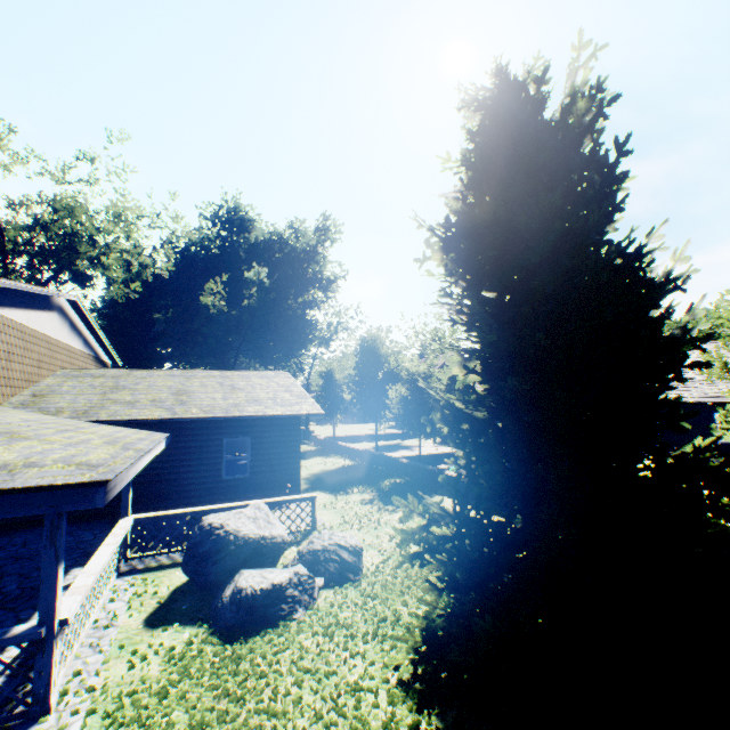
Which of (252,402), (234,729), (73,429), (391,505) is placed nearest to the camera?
(234,729)

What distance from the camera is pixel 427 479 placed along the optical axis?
17.0 metres

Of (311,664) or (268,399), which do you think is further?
(268,399)

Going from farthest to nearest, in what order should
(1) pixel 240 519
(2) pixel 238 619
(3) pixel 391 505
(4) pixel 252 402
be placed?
(4) pixel 252 402 → (3) pixel 391 505 → (1) pixel 240 519 → (2) pixel 238 619

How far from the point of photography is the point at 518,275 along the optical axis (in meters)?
5.57

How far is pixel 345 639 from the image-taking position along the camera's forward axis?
589 cm

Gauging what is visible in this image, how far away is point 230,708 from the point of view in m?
4.62

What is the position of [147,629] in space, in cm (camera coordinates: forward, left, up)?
(639, 380, -462)

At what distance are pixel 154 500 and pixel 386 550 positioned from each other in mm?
8619

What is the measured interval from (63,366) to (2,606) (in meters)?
13.1

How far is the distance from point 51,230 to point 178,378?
22.4 meters

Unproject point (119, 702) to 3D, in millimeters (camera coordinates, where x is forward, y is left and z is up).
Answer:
(4816, 3244, -4448)

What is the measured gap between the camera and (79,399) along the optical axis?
13.3m

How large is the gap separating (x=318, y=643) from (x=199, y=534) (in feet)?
11.3

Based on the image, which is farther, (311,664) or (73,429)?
(73,429)

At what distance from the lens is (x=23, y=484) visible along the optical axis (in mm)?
4320

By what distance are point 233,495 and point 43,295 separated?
37.3 ft

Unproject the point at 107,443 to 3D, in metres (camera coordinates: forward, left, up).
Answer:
(7.65, 5.39, -1.64)

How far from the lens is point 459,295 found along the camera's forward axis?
252 inches

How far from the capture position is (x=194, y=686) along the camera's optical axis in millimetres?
5062

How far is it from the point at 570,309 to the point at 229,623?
7368 millimetres

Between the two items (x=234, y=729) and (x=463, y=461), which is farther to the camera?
(x=463, y=461)

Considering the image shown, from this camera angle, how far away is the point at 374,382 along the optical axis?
78.9 ft
